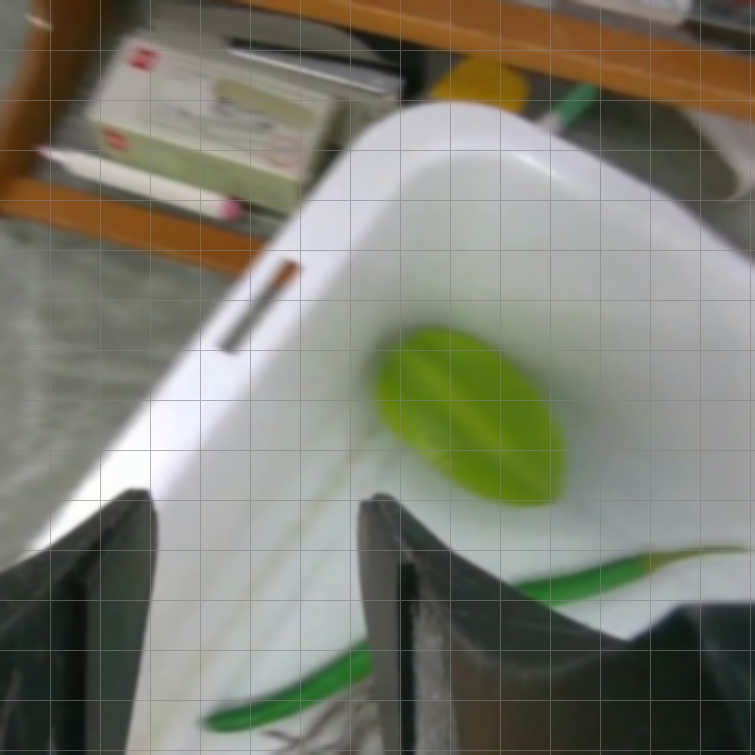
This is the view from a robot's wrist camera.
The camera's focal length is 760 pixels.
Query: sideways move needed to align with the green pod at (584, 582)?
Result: right: 14.3 centimetres
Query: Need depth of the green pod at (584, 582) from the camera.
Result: 34.4 centimetres
